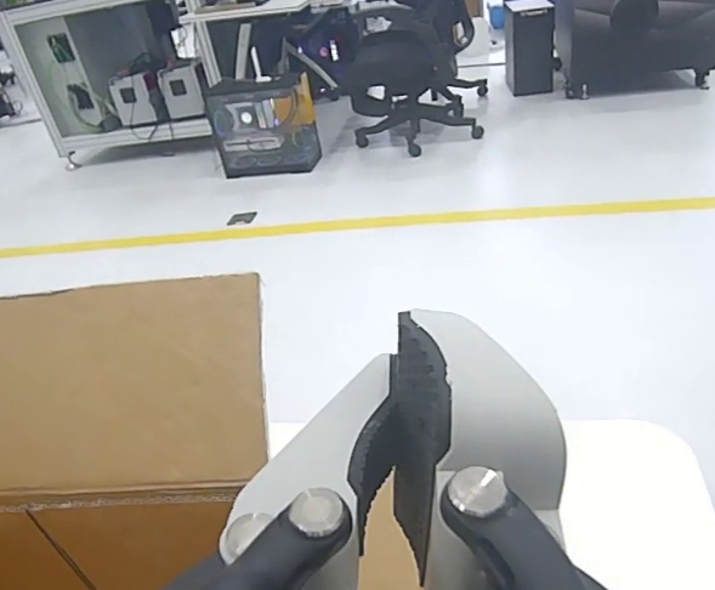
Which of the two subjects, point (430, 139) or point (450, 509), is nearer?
point (450, 509)

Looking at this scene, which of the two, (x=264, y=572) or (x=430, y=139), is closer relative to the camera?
(x=264, y=572)

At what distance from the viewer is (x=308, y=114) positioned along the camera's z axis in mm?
2947

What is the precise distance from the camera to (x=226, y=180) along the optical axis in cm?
304.1

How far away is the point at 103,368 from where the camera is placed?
1.123 feet

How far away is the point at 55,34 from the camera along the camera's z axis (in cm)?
344.5

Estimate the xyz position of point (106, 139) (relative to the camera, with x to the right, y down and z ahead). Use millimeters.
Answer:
(-1458, -871, 3509)

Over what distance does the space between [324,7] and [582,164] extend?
5.837ft

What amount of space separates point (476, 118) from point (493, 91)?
1.516 ft

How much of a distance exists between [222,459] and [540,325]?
56.18 inches

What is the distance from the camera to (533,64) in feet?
10.80

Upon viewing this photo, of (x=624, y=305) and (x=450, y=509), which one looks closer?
(x=450, y=509)

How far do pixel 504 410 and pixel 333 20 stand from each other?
3804 millimetres

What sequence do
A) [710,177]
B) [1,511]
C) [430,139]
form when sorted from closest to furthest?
[1,511] → [710,177] → [430,139]

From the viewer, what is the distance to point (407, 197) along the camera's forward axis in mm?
2512

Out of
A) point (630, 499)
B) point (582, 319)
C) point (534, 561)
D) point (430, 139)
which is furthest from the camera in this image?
point (430, 139)

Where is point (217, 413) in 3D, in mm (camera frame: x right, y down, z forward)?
(-81, 67, 324)

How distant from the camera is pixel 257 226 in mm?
2516

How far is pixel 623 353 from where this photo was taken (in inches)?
57.45

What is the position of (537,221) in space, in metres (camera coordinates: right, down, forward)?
(0.633, -0.264, 2.139)

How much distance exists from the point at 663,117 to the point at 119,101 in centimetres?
289.9

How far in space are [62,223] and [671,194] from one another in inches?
106.68

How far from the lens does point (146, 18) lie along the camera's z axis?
11.836 feet
